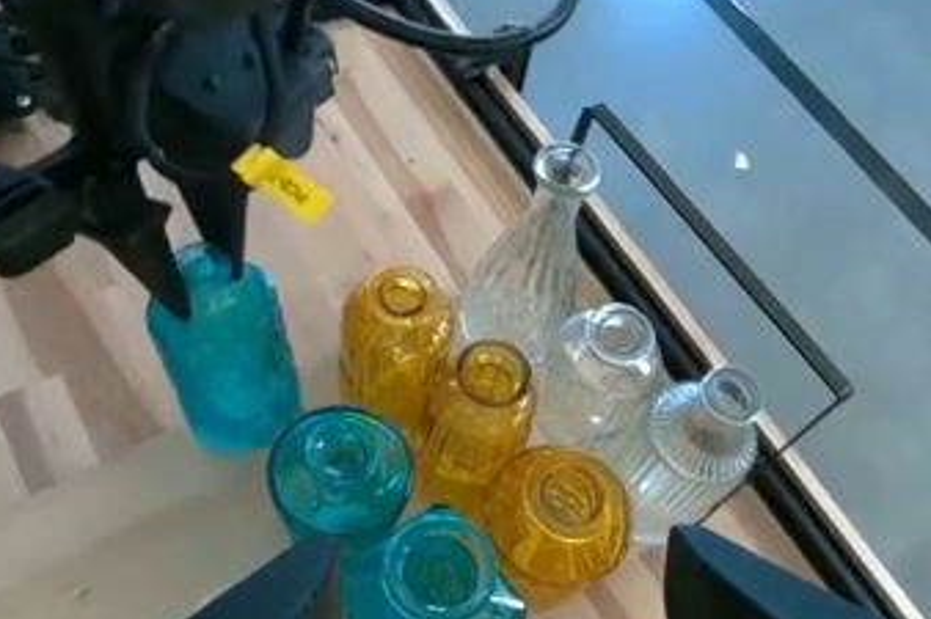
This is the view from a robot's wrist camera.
Going left to right through the image, is the teal-blue vase @ (224, 348) the first of the amber-yellow vase @ (555, 521) and the teal-blue vase @ (224, 348) you would count?
yes
Splitting the image with a vertical line between the amber vase @ (480, 403) and the teal-blue vase @ (224, 348), is the teal-blue vase @ (224, 348) in the right or left part?
left
Cropping in from just one edge, from which edge, top or bottom, would the amber-yellow vase @ (555, 521) survive longer than the amber vase @ (480, 403)?
top
From the camera's view, to which side is the gripper displaced from the amber-yellow vase @ (555, 521), right or left?
left
